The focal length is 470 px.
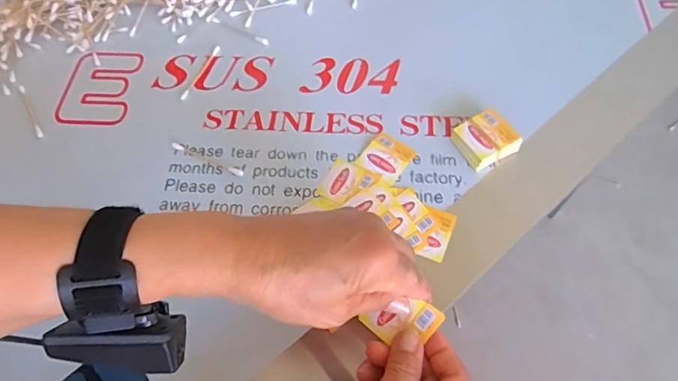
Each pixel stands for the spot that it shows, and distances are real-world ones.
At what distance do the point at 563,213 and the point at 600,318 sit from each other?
0.191 meters

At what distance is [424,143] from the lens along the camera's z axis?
41.9 cm

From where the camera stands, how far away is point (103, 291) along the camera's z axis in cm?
22.7

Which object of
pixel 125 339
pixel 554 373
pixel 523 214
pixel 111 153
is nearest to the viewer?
pixel 125 339

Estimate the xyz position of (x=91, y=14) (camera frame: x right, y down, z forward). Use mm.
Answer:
(-264, -188, 499)

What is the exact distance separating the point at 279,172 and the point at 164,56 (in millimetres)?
185

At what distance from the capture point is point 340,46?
0.477 m

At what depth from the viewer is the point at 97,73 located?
0.470 metres

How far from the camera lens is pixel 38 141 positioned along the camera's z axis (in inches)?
16.98

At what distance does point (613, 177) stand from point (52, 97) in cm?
92.5

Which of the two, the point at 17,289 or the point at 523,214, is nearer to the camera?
the point at 17,289

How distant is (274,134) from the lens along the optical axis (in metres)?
0.430

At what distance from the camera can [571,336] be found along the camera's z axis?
0.766m

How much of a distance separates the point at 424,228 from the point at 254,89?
0.214 m

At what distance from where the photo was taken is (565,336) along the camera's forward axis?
76.7 centimetres

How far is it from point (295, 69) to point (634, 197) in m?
0.745

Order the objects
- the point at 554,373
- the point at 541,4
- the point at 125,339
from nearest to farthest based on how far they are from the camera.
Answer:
1. the point at 125,339
2. the point at 541,4
3. the point at 554,373

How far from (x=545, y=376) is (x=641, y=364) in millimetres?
152

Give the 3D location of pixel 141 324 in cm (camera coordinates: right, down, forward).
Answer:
(-10.9, 7.4, 25.9)

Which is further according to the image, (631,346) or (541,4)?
(631,346)

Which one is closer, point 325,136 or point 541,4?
point 325,136

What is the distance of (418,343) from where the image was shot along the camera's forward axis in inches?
11.41

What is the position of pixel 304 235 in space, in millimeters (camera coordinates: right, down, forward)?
(-19, 25, 253)
